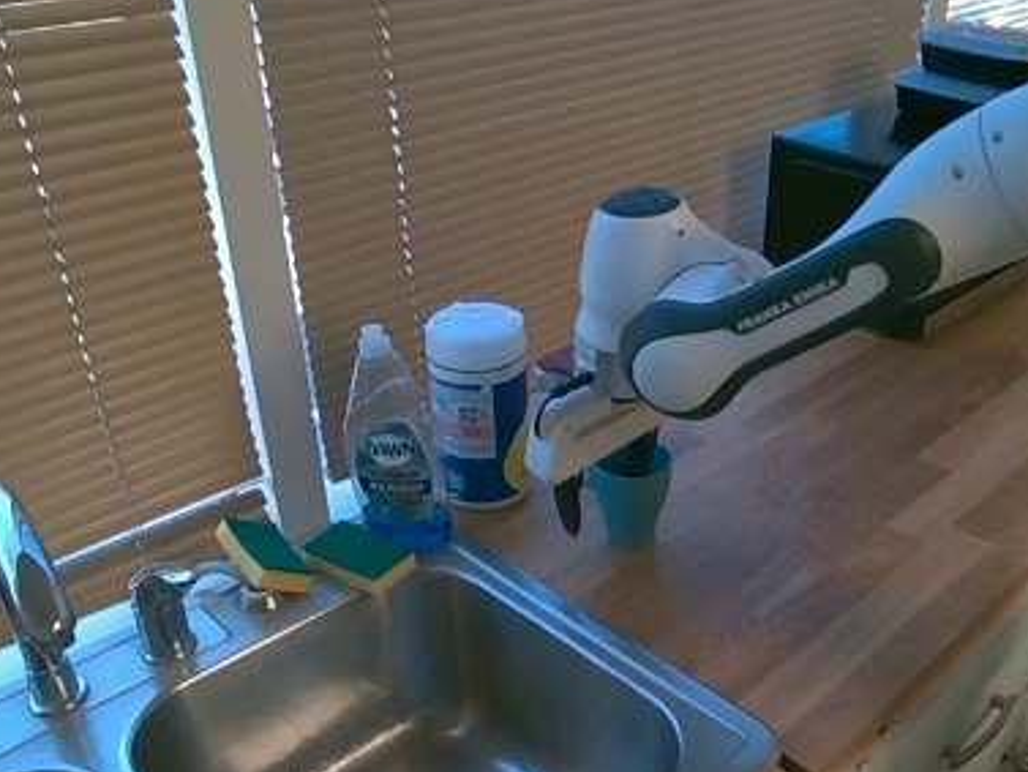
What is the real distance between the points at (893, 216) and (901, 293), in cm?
5.2
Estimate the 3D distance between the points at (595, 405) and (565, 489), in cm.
10.6
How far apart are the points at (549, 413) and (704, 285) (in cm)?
18.7
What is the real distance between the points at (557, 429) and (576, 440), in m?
0.033
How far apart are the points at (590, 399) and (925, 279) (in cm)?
33.4
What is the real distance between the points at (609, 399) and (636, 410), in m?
0.053
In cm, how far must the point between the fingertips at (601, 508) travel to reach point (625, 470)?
4.8
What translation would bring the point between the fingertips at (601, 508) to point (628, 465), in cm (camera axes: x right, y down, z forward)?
2.8, -4.4, 0.4
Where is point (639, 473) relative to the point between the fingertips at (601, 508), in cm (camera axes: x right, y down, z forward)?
3.9, -3.6, -0.3
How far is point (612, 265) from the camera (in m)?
0.912
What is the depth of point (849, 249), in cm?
75.6
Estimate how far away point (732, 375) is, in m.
0.825
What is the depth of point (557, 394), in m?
0.962
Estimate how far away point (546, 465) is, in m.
0.988
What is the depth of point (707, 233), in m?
0.909
